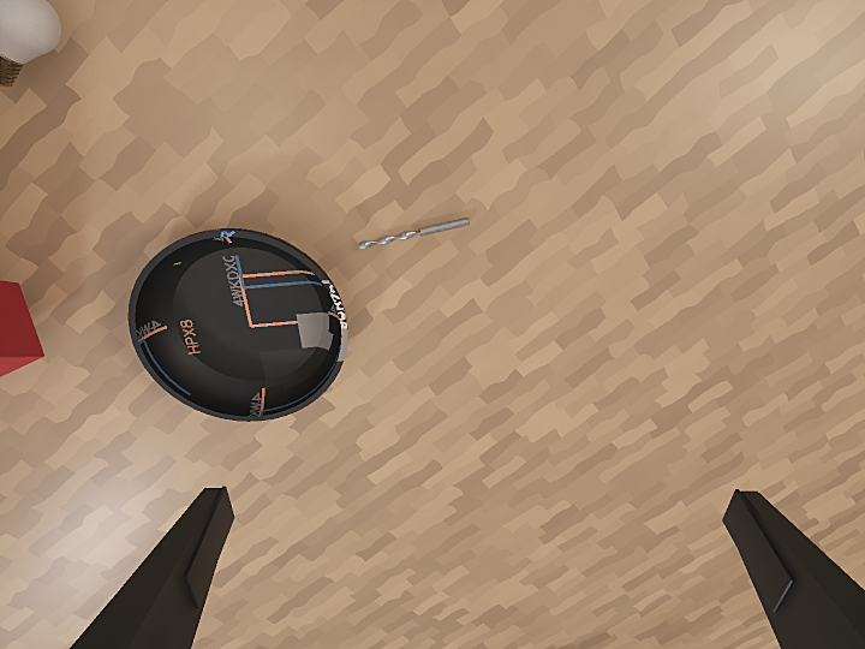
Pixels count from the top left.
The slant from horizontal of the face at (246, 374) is 2 deg.
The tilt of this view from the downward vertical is 25 deg.
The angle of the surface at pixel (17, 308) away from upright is 0 deg.
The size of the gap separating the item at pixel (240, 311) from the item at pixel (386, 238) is 24mm.
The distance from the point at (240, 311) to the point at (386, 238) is 97mm.
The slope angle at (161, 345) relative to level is 56 deg.
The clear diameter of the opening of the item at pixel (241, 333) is 111mm.
